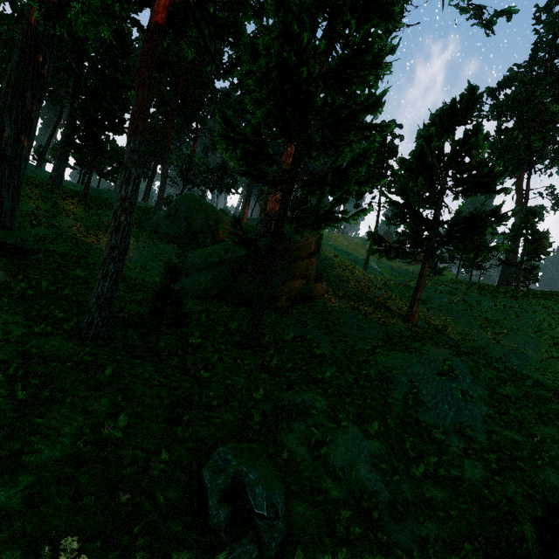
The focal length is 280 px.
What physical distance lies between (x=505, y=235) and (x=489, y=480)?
15487 millimetres

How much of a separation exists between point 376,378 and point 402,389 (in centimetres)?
116

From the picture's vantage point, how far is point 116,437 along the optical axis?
6125 millimetres

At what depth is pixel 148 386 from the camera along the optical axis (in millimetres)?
8594

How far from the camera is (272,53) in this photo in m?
11.1

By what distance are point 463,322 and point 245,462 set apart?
24656 millimetres

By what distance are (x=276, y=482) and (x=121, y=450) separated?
3.41 metres

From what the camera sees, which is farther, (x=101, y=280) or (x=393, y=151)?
(x=393, y=151)

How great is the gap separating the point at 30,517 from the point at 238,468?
3.47m

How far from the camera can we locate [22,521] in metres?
4.45

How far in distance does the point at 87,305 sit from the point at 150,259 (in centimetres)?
933

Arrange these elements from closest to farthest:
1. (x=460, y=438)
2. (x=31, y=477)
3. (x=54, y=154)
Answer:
(x=31, y=477) → (x=460, y=438) → (x=54, y=154)

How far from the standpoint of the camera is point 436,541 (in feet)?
24.0

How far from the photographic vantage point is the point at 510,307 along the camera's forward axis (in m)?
24.6

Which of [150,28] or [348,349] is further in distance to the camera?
[348,349]

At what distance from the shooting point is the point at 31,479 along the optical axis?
505cm

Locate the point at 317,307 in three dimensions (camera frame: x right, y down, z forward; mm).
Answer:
(2753, 1993, 20250)

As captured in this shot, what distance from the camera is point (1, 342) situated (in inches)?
299

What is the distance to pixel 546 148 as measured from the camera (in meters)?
37.7

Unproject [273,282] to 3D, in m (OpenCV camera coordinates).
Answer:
(-0.36, 0.20, 17.97)

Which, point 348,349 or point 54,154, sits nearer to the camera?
point 348,349

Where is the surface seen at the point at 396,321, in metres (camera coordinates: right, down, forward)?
(8.14, 2.96, 19.50)

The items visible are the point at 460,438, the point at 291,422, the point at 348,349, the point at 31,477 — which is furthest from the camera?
the point at 348,349
